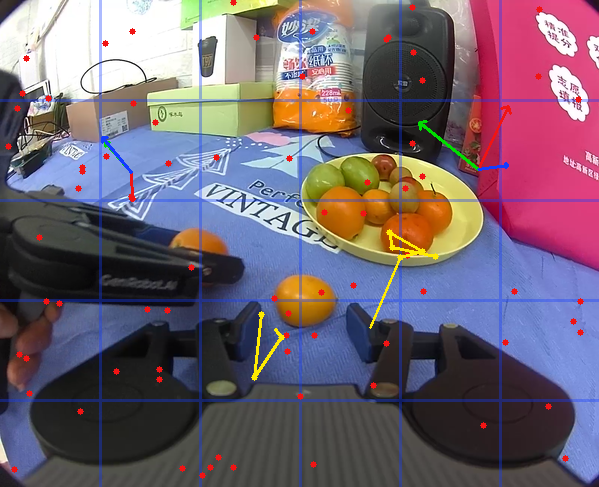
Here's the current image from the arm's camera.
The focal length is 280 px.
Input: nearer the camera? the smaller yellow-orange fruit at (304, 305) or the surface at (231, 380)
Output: the surface at (231, 380)
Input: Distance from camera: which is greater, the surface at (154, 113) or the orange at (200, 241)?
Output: The surface at (154, 113) is more distant.
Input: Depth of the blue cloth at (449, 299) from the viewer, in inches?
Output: 7.0 inches from the camera.
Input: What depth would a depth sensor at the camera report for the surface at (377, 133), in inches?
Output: It's 14.6 inches away.
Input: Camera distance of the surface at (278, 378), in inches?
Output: Looks like 5.4 inches.
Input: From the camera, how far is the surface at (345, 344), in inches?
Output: It's about 6.1 inches away.
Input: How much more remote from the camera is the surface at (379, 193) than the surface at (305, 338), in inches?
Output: by 3.0 inches
